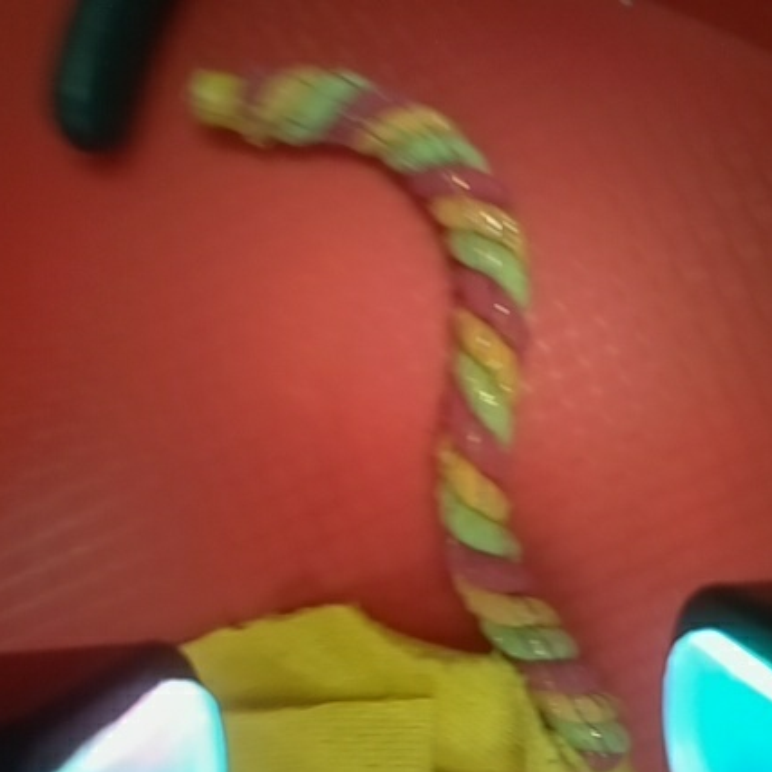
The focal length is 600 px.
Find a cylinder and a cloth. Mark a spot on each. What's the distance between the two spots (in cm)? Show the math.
Cylinder: pixel (103, 75), depth: about 13.8 cm
Cloth: pixel (338, 733), depth: about 15.2 cm
Difference across the image: about 17.5 cm
Depth difference = 15.2 - 13.8 = 1.4 cm
Straight-line distance = sqrt(difference across the image^2 + depth difference^2) = sqrt(17.5^2 + 1.4^2) = 17.6 cm
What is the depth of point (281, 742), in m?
0.15
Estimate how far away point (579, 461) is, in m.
0.16
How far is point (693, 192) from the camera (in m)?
0.16
